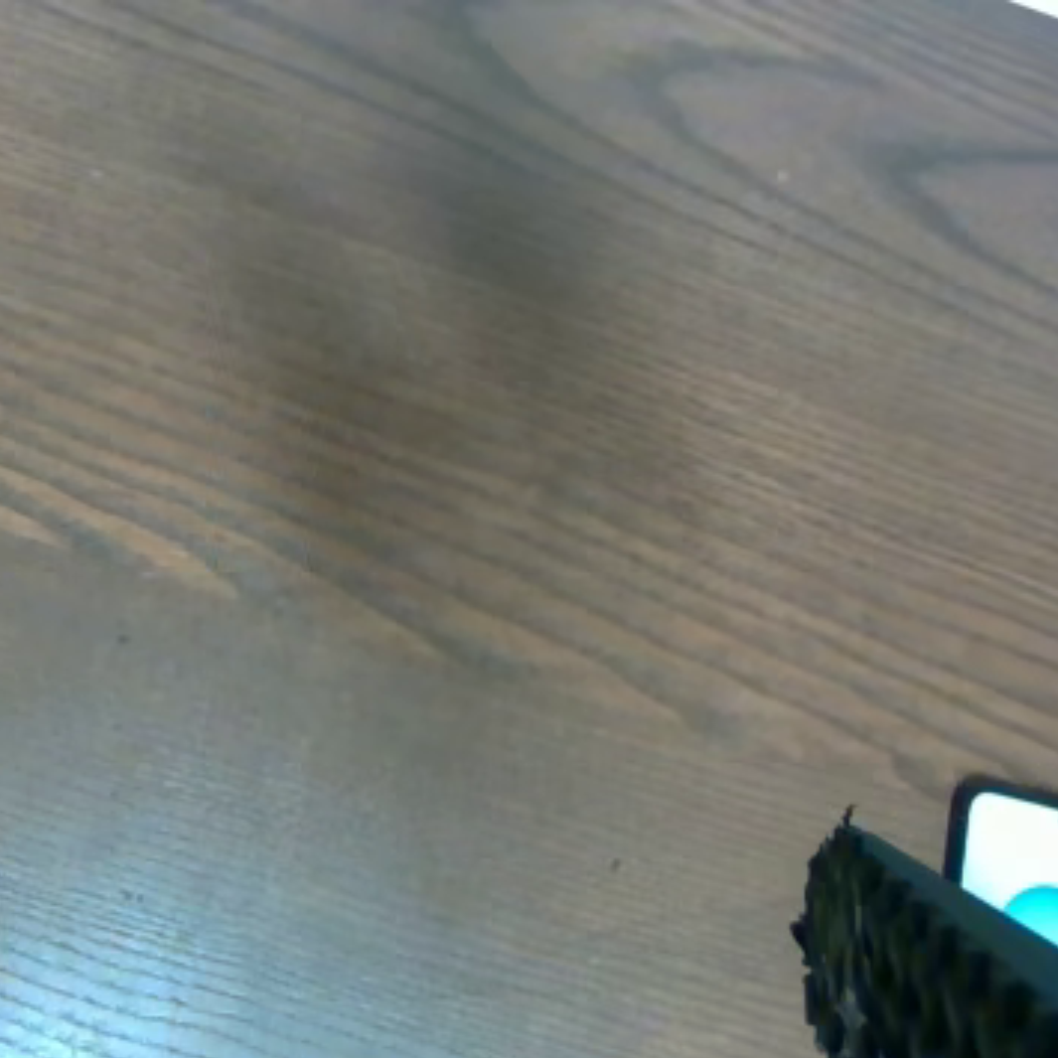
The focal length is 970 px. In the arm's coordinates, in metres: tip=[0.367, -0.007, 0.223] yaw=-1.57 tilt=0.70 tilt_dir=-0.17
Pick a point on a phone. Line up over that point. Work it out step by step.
Phone: pixel (1047, 853)
Going straight down, the gripper lands at: (291, 800)
Error right in the picture: about 0.266 m
Error up in the picture: about -0.017 m
Picture right, in the arm's axes = (cos(yaw), sin(yaw)) = (cos(-1.57), sin(-1.57)) = (0.001, -1.000)
Picture up, in the arm's axes = (-sin(yaw), cos(yaw)) = (1.000, 0.001)
Move = error right * picture right + error up * picture up = 0.266 * (0.001, -1.000) + (-0.017) * (1.000, 0.001) = (-0.017, -0.266) m
Goal = tip + move = (0.367, -0.007) + (-0.017, -0.266) = (0.350, -0.273) m
Length of the move = sqrt((-0.017)^2 + (-0.266)^2) = 0.267 m
Lined up already (within 0.02 m)? 0.267 >= 0.02, so no
